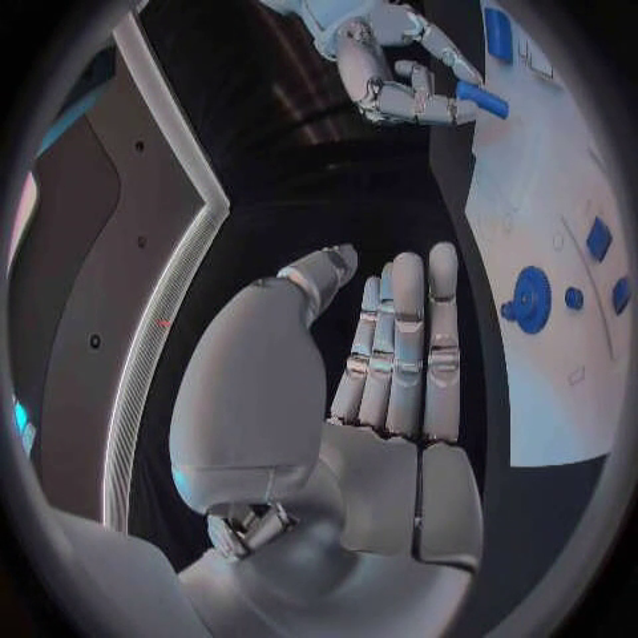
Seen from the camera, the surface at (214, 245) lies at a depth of 46.2 in.
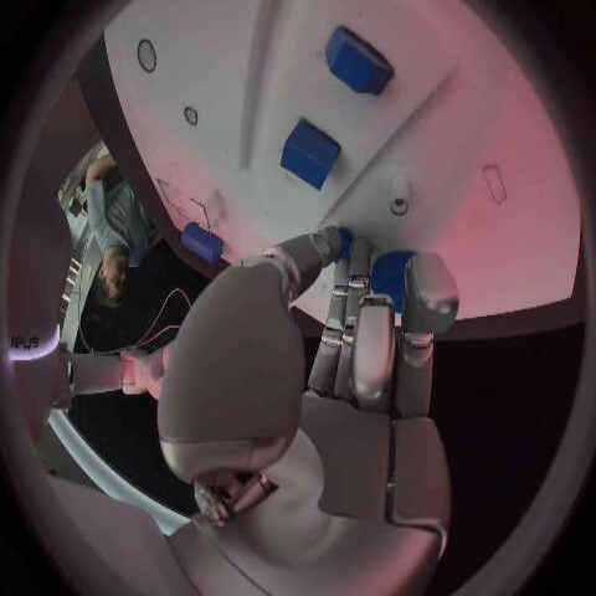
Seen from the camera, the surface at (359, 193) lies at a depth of 3.6 in.
